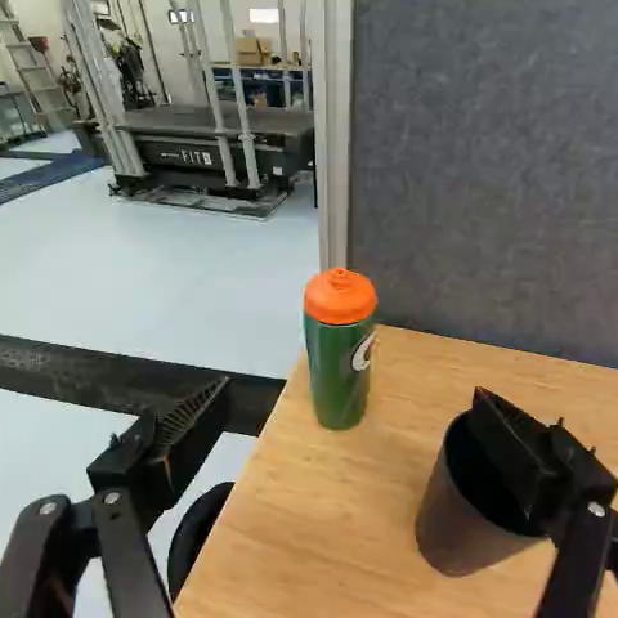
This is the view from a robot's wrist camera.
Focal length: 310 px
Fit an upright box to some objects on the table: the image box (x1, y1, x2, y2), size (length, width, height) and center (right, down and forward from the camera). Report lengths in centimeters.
- green bottle: [304, 268, 377, 429]; [6.6, 4.9, 21.7]; [3.5, 6.6, 34.2] cm

